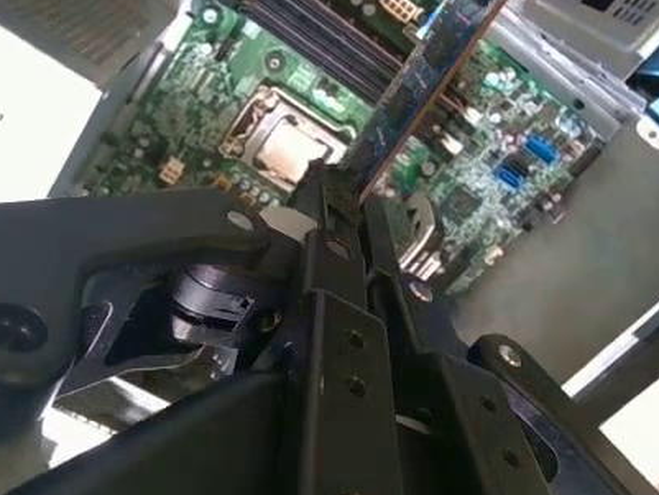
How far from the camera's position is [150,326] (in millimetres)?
104

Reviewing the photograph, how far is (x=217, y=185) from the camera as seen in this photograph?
0.40 meters

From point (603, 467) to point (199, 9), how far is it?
32.8 cm

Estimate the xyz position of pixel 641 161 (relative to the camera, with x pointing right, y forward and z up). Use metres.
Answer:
(0.177, 0.368, 0.048)

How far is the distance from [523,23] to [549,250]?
0.447ft

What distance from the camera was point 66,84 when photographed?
232mm

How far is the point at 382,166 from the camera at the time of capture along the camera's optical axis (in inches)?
5.97

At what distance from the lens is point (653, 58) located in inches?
9.66

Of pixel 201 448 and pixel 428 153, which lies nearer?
pixel 201 448

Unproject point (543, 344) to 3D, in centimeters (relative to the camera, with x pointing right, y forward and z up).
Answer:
(11.8, 36.1, -5.4)

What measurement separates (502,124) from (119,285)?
13.44 inches

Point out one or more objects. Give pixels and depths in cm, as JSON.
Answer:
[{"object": "green motherboard", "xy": [209, 89], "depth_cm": 37.8}, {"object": "board", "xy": [497, 114], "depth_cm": 38.3}]

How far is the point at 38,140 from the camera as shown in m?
0.24

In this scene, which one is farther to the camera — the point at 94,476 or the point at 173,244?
the point at 173,244

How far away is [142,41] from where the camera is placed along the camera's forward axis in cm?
29.6

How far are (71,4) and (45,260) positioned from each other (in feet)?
0.80

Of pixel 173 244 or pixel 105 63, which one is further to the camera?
pixel 105 63

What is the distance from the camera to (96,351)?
0.09 metres
